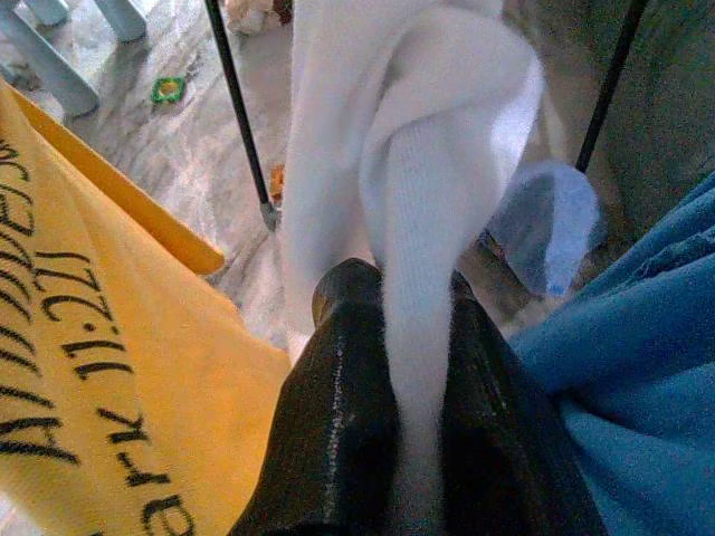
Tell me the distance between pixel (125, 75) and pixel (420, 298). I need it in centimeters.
It comes to 124.1 cm.
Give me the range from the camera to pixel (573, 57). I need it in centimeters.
Roughly 97.0 cm from the viewpoint.
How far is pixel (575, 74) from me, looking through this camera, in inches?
I'd say 37.6 in.
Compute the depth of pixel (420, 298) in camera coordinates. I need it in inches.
It's roughly 2.5 in from the lens.
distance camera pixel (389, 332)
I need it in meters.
I'd say 0.063 m.
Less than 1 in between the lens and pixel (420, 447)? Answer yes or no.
no
